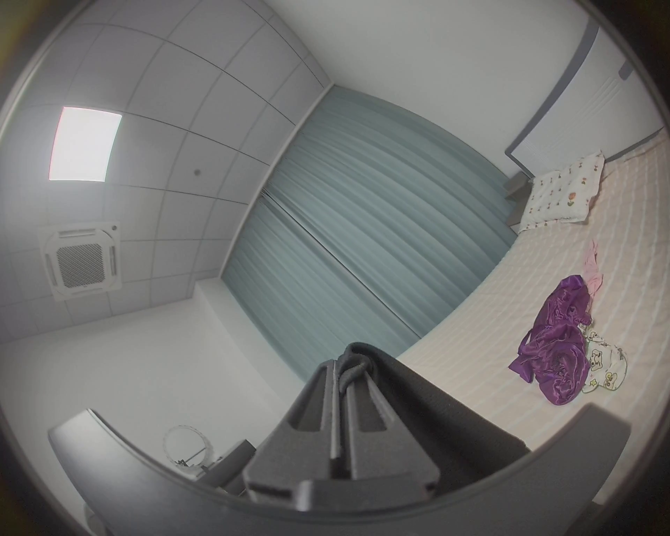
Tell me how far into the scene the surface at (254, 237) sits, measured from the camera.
about 236.4 cm

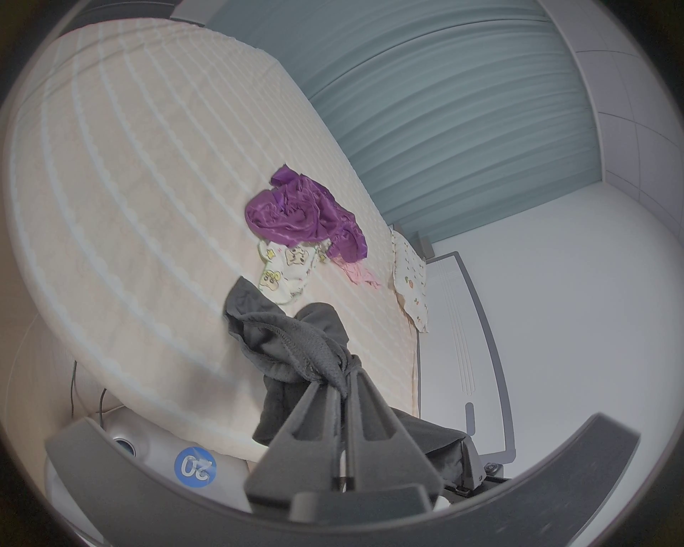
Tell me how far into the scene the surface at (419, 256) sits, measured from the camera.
about 160.2 cm

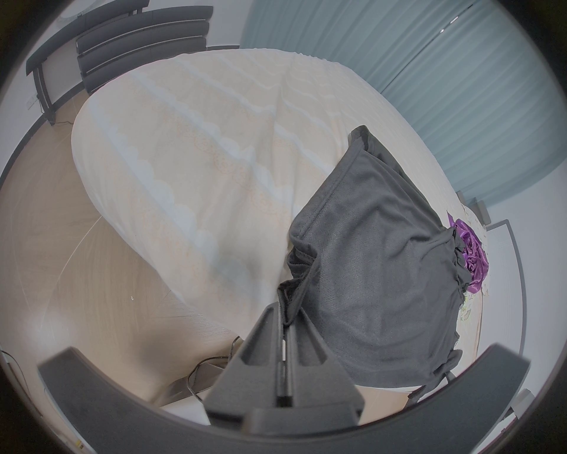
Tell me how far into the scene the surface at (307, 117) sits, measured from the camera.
about 20.0 cm

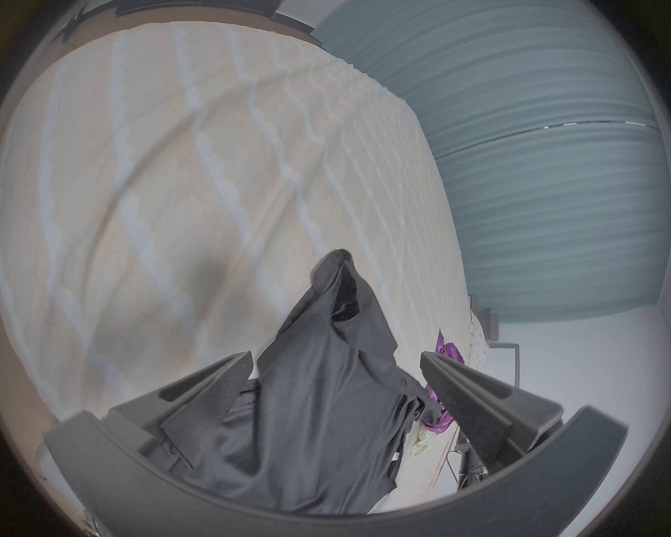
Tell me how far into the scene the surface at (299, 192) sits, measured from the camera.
about 18.9 cm

